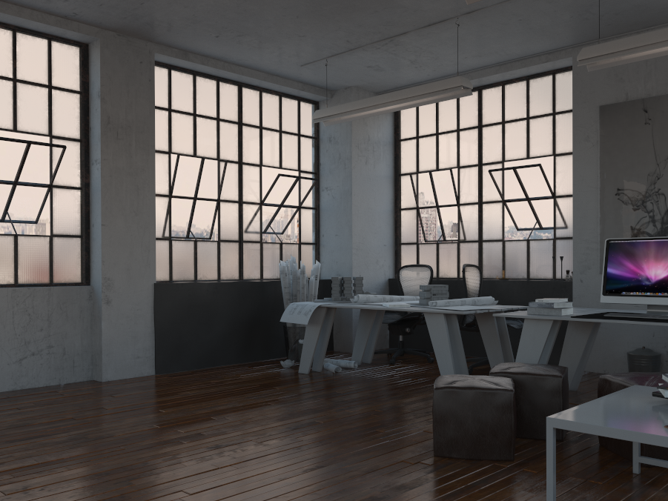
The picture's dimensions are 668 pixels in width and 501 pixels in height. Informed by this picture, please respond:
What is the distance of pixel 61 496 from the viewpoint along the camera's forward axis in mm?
3014

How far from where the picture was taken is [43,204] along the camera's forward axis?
612 centimetres

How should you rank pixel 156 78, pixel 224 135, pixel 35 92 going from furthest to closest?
pixel 224 135 > pixel 156 78 > pixel 35 92

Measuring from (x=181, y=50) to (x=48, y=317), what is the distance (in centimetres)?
294

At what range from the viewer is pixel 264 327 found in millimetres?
7434

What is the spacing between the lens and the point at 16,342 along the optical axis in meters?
5.70

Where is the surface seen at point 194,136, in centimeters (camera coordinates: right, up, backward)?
(-150, 122, -714)

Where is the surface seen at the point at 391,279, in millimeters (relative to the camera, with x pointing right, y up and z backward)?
(747, -370, -8475)

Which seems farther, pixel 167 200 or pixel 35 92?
pixel 167 200

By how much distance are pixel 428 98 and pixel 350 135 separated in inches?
80.2

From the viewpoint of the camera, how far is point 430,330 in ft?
17.8

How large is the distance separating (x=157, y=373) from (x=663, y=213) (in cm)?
502

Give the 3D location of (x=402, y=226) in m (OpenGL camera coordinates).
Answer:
(0.89, 0.31, -8.57)

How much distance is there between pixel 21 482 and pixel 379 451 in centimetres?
187

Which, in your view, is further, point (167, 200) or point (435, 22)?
point (167, 200)

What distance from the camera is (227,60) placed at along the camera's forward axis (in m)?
7.08

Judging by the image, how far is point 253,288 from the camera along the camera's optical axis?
7.33 m

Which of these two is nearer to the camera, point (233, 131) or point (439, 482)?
point (439, 482)

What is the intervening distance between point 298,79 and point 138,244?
2.84 meters

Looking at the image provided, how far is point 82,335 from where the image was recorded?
6118 millimetres

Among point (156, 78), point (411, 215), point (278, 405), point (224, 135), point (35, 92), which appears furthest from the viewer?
point (411, 215)

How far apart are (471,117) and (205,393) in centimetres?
457

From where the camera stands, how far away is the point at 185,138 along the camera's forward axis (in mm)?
7067
